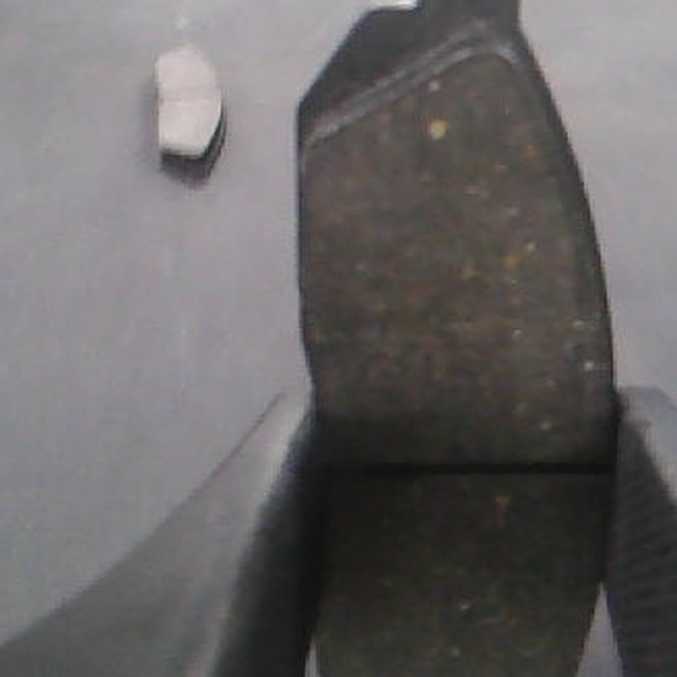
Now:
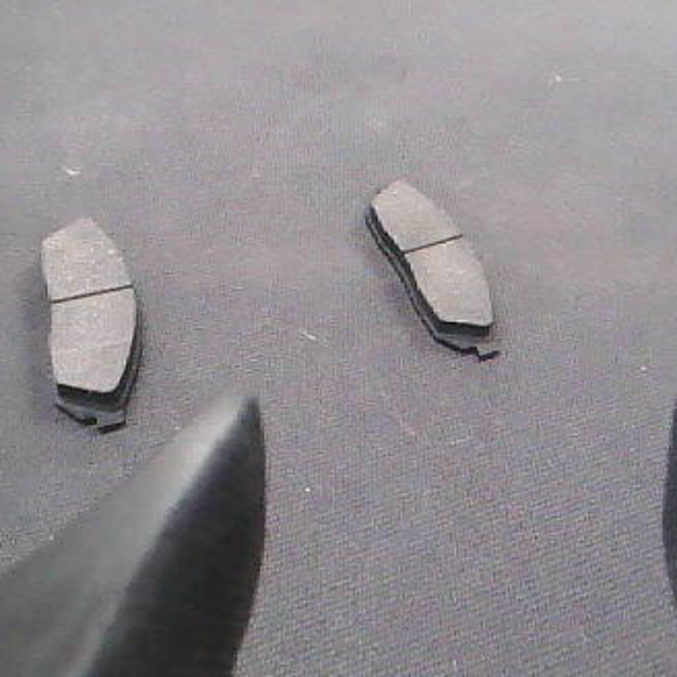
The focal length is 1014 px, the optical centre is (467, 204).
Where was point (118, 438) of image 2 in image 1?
[204, 191]
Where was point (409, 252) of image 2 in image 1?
hidden
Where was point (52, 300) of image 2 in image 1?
[161, 97]
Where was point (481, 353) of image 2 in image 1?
hidden
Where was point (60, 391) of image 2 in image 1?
[163, 156]
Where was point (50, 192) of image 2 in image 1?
[165, 35]
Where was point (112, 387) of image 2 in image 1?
[200, 152]
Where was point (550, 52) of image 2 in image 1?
out of view
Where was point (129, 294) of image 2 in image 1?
[217, 95]
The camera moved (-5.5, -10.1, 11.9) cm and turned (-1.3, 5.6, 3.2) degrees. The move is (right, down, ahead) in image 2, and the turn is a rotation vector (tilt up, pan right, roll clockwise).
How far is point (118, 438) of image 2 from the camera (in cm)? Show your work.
In image 1: (204, 191)
Lens distortion: small
With the camera's turn undone = (204, 191) rotated by (1.3, -5.6, -3.2) degrees = (94, 185)
Disparity in y = 185 − 438 = -253 px
Pixels from centre = 185 − 204 = -19 px
Depth = (focal length × move down − pixels from centre × move ahead) / disparity = (1014 × (-10.1) − (-19) × 11.9) / (-253) = (-10241.4 − (-226.1)) / (-253) = -10015.3 / (-253) = 39.6 cm
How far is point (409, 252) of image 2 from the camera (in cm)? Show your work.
In image 1: hidden, so can't triangulate
Depth by eye ≈ 46.4 cm
